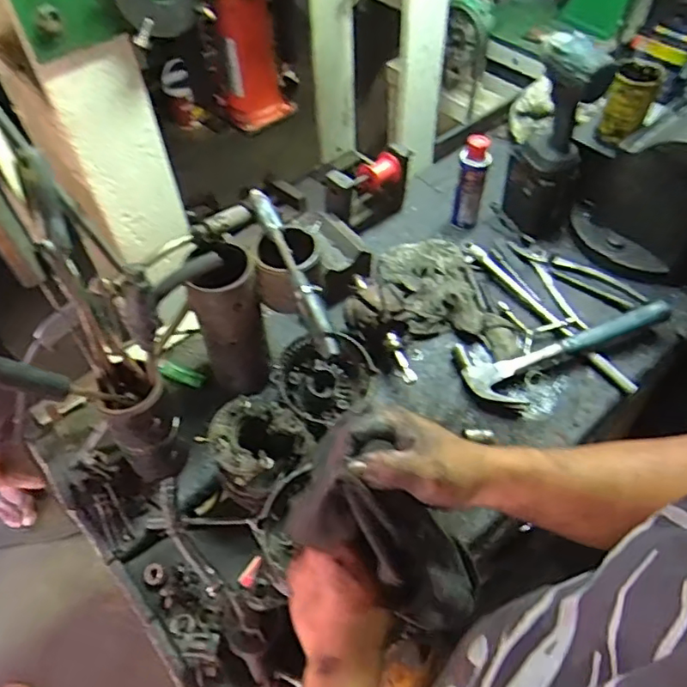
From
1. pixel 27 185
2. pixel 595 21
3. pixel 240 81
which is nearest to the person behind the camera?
pixel 27 185

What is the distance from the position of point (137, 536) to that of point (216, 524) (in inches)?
3.96

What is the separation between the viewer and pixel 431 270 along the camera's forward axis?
0.972 m

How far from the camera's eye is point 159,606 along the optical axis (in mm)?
686

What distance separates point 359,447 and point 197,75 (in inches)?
38.69

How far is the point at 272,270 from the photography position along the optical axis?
2.334 ft

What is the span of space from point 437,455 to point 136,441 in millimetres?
419

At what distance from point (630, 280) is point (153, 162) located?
31.82 inches

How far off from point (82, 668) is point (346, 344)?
1176mm

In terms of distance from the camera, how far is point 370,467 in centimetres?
42.1

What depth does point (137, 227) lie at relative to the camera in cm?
94.2

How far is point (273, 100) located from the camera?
44.06 inches

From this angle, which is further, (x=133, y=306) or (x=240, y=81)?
(x=240, y=81)

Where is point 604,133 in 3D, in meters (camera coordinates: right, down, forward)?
(0.429, -0.346, 0.945)

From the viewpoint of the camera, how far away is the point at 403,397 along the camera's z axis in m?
0.870

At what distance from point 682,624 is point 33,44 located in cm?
83.2

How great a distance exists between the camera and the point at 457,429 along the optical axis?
839mm

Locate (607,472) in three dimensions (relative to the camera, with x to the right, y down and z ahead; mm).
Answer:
(214, 105, 466)

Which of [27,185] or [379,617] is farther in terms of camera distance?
[27,185]

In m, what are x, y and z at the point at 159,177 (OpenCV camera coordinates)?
(-0.294, -0.265, 0.915)

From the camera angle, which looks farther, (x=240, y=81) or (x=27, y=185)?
(x=240, y=81)

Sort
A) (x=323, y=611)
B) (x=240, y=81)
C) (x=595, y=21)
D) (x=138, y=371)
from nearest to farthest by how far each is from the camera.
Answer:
(x=323, y=611) → (x=138, y=371) → (x=240, y=81) → (x=595, y=21)

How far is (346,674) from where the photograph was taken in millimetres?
450
